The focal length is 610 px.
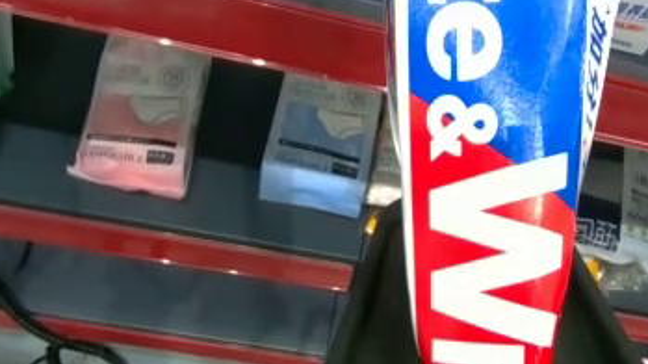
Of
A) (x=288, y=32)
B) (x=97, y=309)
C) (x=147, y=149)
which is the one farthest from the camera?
(x=97, y=309)

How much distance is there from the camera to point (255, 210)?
714 millimetres

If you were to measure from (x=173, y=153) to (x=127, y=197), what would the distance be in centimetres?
7.3

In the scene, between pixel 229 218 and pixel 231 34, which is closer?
pixel 231 34

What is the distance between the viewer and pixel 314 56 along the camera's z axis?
32.6 centimetres

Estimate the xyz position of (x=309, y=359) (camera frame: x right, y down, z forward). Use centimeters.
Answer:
(-2.5, 30.9, 104.2)

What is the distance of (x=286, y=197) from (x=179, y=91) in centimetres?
17.0

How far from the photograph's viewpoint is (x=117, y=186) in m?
0.707

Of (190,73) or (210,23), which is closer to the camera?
(210,23)

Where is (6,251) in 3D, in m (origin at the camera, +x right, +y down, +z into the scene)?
(-0.522, 0.120, 1.083)

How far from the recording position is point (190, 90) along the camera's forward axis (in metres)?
0.729

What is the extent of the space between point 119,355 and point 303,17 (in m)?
0.921

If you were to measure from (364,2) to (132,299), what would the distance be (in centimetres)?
87.9

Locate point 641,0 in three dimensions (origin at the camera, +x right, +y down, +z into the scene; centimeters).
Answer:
(15.6, -9.0, 28.6)

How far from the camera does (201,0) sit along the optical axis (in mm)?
313

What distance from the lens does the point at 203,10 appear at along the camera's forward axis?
316mm

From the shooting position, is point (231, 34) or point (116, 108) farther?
point (116, 108)

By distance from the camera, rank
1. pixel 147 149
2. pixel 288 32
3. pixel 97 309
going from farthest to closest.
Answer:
pixel 97 309 → pixel 147 149 → pixel 288 32

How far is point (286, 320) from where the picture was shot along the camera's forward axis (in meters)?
1.058

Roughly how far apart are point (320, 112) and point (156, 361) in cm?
60.6

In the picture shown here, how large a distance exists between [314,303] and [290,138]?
449 mm

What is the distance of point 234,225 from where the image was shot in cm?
70.6

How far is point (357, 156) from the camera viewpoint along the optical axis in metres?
0.708
